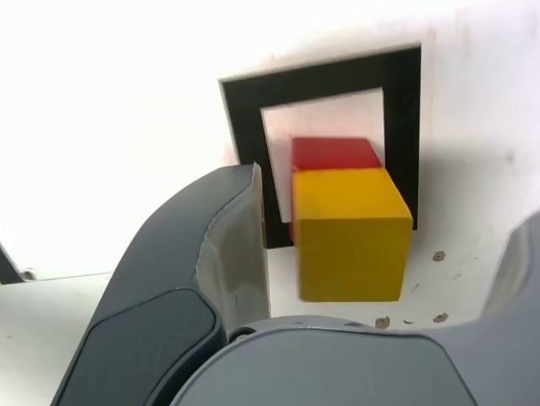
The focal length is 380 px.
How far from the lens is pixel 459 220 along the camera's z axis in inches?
8.89

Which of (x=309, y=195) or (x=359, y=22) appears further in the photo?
(x=359, y=22)

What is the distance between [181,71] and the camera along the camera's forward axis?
18.5 centimetres

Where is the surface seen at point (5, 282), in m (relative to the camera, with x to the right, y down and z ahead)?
(-0.189, 0.057, 0.258)

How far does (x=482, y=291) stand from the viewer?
0.252 m

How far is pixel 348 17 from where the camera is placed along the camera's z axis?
173mm

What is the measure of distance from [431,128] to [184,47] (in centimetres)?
13.3

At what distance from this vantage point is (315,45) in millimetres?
179

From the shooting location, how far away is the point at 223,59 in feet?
0.598

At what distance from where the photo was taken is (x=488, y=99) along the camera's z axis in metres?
0.190

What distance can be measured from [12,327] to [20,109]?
0.598 ft

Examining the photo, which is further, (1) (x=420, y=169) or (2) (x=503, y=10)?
(1) (x=420, y=169)

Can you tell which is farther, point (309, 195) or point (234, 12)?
point (234, 12)

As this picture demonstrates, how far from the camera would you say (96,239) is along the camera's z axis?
237mm

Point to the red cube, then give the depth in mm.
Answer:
[333,153], 183 mm

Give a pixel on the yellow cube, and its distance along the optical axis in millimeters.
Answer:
[350,232], 136 millimeters

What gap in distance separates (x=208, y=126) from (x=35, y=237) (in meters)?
0.141

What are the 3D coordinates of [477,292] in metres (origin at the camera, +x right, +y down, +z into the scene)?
(0.138, 0.060, 0.253)

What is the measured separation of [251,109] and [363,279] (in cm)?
10.3
